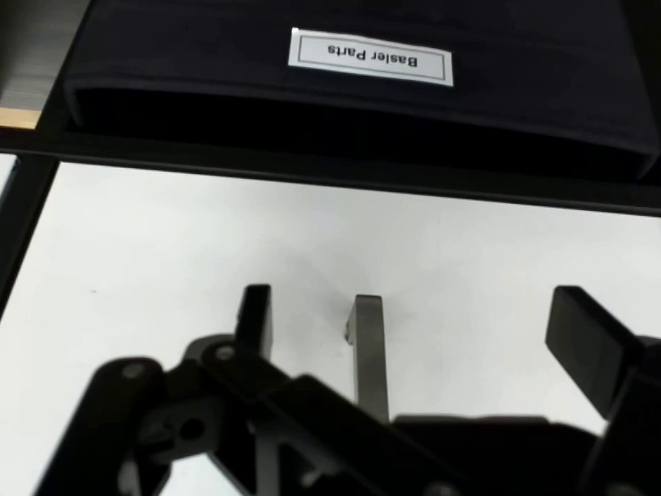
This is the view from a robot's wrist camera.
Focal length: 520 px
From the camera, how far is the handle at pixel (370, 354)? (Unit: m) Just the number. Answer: 0.207
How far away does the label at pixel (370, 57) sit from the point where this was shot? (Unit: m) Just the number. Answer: 0.284
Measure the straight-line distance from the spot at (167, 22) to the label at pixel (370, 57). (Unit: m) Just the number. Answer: 0.114
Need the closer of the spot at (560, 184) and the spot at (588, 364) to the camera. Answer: spot at (588, 364)
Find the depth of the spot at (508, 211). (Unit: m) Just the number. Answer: 0.282
